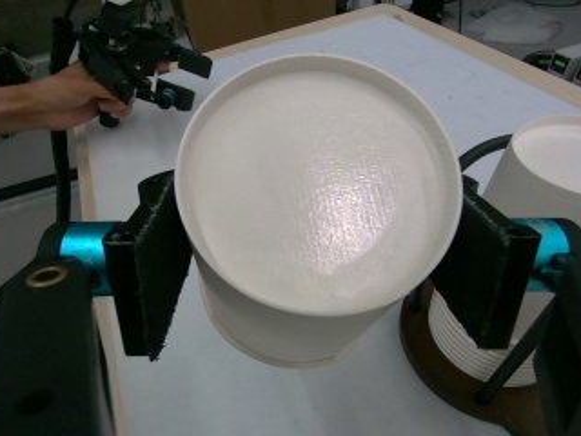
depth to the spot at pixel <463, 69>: 20.0 inches
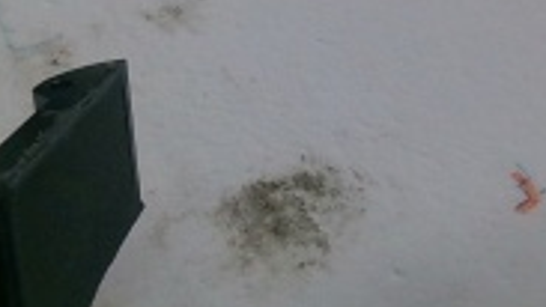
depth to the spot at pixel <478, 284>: 5.0 inches
